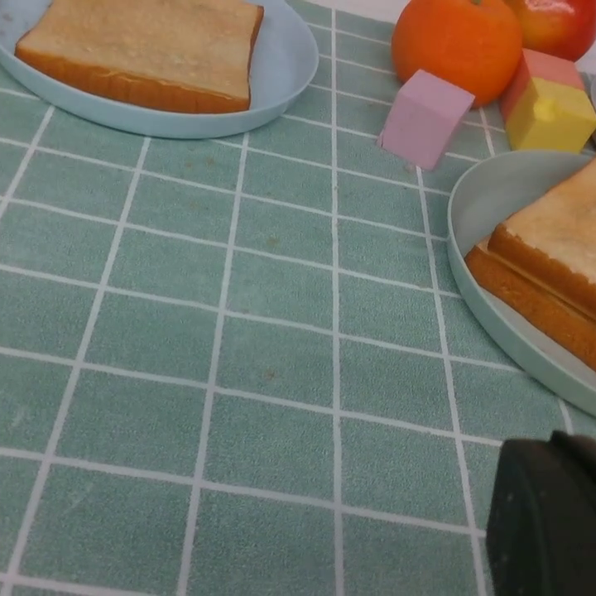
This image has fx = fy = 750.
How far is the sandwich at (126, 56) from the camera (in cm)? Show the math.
True size ≈ 12.3 cm
Opposite edges: (16, 56), (251, 56)
Apparent size = 251 - 16 = 235 px
Distance from the camera = focal length × true size / apparent size = 750 × 12.3 / 235 = 39.3 cm
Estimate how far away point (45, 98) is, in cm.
38.4
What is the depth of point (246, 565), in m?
0.236
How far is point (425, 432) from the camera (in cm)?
29.6
